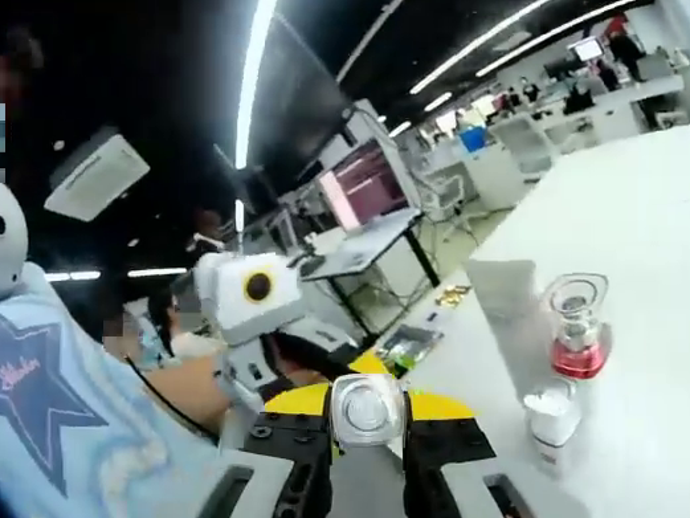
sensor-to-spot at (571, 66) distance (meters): 2.7
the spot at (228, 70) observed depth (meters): 2.1
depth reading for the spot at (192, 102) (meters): 2.2
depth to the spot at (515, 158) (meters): 1.8
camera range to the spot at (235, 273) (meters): 0.2
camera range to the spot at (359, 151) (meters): 0.8
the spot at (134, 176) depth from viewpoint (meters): 2.2
